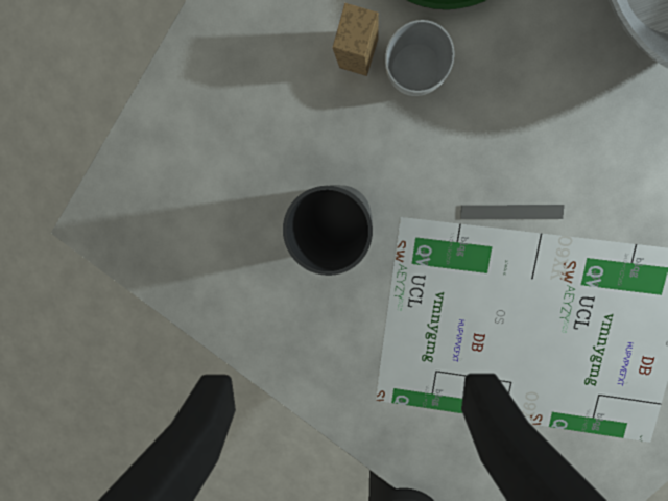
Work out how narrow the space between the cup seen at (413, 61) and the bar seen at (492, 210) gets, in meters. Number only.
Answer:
0.114
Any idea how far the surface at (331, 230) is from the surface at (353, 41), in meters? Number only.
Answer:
0.180
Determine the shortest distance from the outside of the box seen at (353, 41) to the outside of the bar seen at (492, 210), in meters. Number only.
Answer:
0.159
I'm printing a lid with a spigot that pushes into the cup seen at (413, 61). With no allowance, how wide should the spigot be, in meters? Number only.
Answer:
0.056
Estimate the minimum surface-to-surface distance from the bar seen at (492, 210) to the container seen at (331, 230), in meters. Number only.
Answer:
0.091
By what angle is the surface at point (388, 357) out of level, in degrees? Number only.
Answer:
0
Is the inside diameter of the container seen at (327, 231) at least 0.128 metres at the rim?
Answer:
No.
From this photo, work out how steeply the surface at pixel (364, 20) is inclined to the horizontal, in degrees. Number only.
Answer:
0
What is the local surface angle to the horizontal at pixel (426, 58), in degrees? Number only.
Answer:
0
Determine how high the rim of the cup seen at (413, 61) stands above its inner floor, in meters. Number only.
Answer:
0.041
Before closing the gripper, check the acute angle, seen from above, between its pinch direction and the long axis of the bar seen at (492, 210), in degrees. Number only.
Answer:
0
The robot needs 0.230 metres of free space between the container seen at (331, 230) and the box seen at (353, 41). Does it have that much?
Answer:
No.
